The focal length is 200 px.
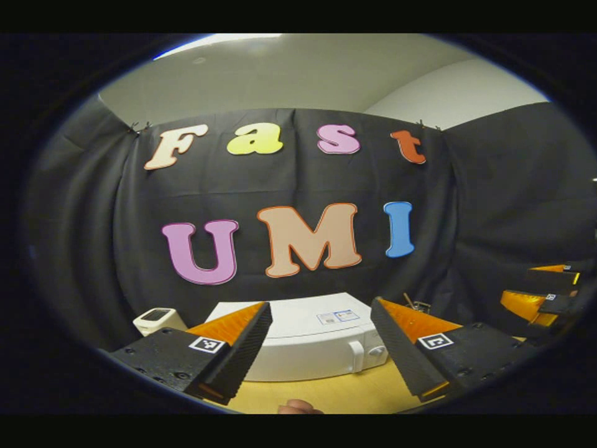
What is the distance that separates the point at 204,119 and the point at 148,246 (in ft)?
1.815

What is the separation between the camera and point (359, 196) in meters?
0.656

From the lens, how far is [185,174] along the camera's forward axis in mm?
574

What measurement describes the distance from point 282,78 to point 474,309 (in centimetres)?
208.8

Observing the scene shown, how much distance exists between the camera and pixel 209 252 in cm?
57.5

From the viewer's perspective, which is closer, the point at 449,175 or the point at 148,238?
the point at 148,238

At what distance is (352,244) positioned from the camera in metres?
0.637

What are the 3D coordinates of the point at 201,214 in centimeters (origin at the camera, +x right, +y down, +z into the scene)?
(-30.8, -3.3, 57.8)

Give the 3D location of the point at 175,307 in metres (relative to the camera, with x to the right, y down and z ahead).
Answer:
(-0.436, 0.318, 0.535)

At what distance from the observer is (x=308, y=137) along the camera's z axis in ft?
2.081

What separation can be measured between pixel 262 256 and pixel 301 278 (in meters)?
0.146

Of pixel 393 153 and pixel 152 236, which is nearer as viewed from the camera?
pixel 152 236

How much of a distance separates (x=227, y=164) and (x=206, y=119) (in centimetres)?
25.9

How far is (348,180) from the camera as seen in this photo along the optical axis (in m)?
0.652

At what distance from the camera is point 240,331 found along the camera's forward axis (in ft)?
0.264

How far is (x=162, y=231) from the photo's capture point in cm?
54.3
